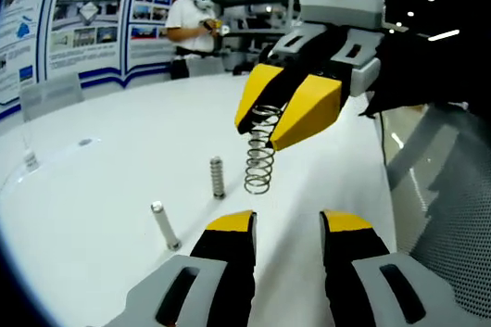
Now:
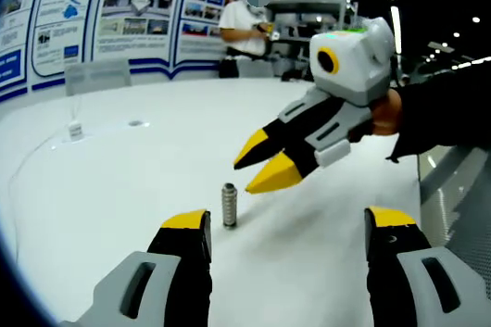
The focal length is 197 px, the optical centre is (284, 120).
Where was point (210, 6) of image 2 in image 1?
[158, 7]
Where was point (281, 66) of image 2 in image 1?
[232, 60]
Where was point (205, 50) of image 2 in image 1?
[154, 53]
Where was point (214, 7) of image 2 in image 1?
[162, 8]
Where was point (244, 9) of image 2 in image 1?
[190, 6]
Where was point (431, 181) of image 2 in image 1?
[398, 164]
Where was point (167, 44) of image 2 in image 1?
[117, 52]
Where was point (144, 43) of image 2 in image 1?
[94, 53]
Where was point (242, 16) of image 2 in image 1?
[189, 13]
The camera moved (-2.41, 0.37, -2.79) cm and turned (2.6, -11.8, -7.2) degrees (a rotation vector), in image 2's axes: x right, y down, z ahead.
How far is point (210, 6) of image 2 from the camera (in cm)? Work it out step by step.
Match in image 1: (158, 7)
Lens distortion: too large to triangulate
Estimated depth ≈ 213.5 cm
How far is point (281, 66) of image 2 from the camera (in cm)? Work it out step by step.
Match in image 1: (232, 60)
Lens distortion: small
Corrected for the turn = (232, 60) rotated by (-2.6, 11.8, 7.2) degrees = (281, 68)
Disparity in y = 68 - 66 = 2 px, too small to triangulate
Estimated depth ≈ 234.8 cm
